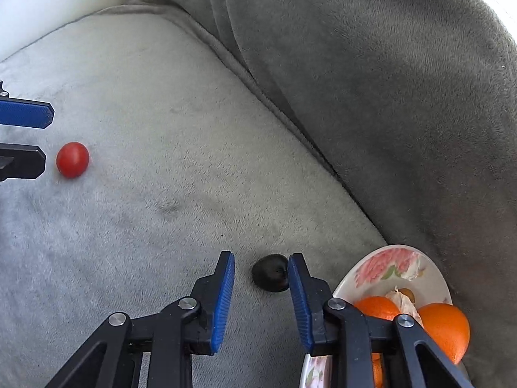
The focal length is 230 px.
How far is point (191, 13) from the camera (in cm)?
21.3
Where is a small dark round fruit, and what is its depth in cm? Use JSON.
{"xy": [268, 273], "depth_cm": 13.3}
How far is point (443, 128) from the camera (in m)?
0.099
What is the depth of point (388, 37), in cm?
9.2
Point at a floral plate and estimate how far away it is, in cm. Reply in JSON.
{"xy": [395, 266], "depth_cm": 14.5}
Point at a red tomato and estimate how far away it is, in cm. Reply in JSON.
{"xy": [72, 158], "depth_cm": 11.3}
